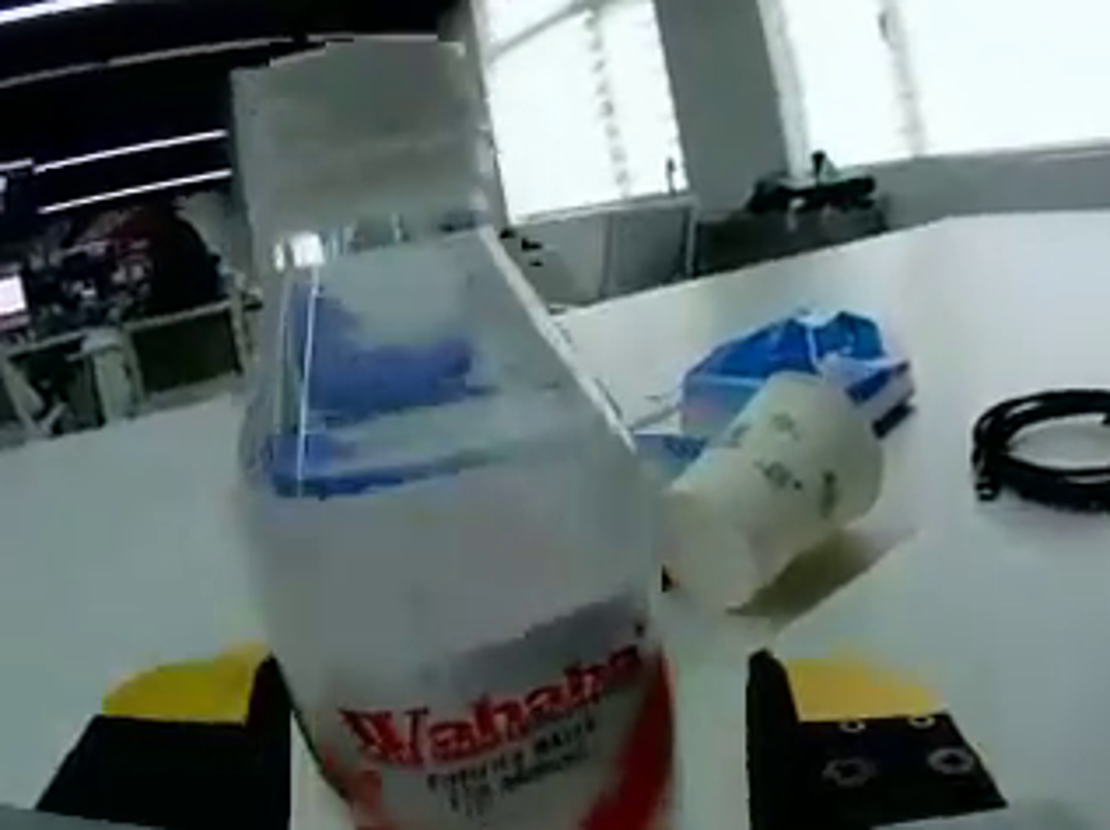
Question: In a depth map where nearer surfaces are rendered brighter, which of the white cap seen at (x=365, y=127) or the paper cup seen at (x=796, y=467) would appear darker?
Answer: the paper cup

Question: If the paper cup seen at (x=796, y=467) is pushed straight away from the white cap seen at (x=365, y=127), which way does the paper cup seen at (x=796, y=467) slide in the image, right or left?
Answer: right

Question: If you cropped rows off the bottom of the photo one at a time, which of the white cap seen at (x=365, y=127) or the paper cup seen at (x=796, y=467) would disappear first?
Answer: the paper cup

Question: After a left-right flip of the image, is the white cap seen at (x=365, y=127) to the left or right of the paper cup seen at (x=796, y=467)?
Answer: right

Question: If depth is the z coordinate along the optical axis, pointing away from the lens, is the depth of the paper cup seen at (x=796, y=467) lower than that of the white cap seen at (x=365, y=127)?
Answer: no

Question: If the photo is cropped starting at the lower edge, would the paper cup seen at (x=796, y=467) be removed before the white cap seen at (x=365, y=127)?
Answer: yes

